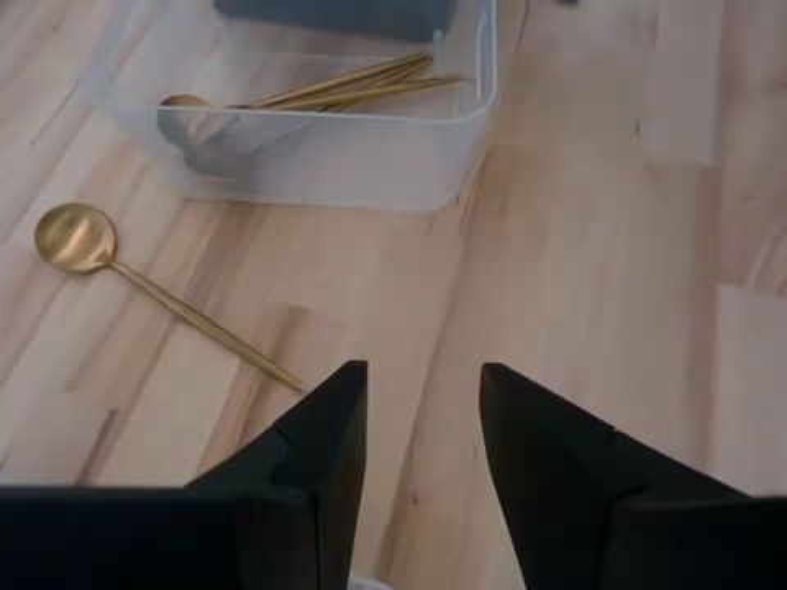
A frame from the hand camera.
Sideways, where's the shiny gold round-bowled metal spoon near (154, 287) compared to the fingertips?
left: 5.3 in
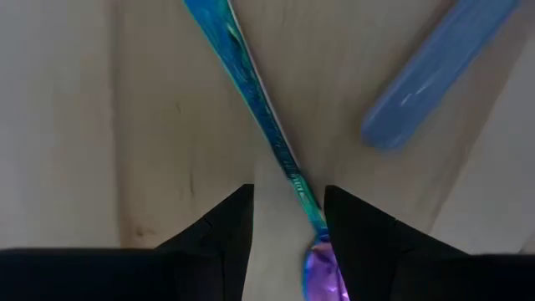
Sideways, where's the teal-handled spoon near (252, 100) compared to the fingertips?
left: 0.6 in
